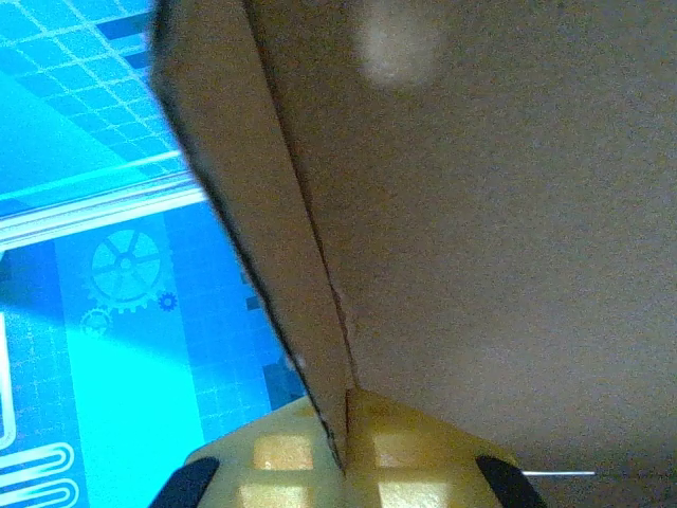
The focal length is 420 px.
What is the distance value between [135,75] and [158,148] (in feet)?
0.52

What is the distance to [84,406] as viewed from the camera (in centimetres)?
64.2

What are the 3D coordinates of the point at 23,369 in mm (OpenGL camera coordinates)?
(-503, -177, -651)

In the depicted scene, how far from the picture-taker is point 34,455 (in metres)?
0.63

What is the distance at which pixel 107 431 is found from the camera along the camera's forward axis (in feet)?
2.08

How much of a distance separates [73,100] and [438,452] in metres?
0.52

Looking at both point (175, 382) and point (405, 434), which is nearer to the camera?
point (405, 434)

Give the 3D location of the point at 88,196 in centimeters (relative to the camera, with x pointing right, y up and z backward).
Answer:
(-40.5, 10.0, -66.1)

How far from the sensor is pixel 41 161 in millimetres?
539

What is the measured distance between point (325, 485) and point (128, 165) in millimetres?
645

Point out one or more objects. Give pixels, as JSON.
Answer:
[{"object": "paper box", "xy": [476, 213]}]

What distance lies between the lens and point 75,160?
1.821 ft

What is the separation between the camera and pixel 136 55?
0.40m

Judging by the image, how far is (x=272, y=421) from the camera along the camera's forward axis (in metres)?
0.07

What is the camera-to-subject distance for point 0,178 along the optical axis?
55.5cm

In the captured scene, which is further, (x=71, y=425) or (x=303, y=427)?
(x=71, y=425)

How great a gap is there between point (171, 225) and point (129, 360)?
8.82 inches

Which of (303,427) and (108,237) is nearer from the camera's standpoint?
(303,427)
